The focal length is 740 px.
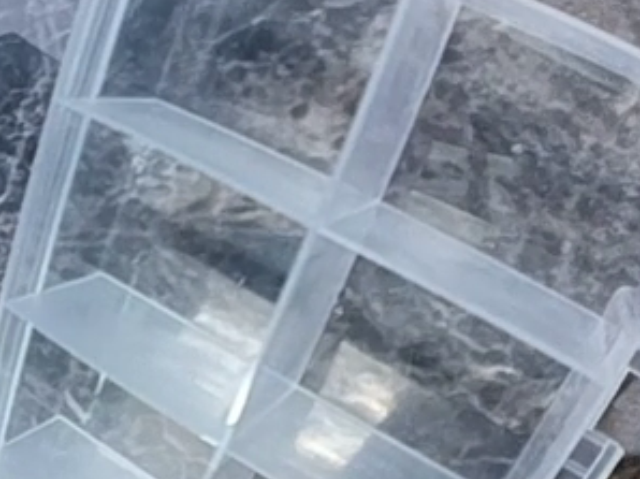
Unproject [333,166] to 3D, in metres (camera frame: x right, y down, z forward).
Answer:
(0.002, -0.008, 0.085)

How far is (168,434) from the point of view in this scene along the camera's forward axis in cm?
9.7

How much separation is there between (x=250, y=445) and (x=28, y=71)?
0.060 metres

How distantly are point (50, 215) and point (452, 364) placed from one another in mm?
50

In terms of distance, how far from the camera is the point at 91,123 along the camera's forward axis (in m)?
0.085

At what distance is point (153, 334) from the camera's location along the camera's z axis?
8.9cm

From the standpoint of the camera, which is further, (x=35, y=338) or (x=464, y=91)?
(x=35, y=338)

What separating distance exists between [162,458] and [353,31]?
0.205 ft

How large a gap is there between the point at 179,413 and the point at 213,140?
3.1 centimetres

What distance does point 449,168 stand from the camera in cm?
8.1

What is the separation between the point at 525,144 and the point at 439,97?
0.011 m

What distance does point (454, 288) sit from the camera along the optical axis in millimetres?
74

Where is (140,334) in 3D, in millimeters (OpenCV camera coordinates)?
(-22, 12, 88)

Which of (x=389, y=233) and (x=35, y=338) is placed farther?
(x=35, y=338)

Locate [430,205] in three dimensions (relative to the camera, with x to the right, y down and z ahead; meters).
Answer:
(0.012, -0.004, 0.082)

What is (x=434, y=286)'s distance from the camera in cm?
7.3

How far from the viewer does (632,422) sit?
77 mm

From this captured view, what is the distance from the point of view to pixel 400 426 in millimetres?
87

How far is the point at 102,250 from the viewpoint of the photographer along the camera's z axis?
9.5cm
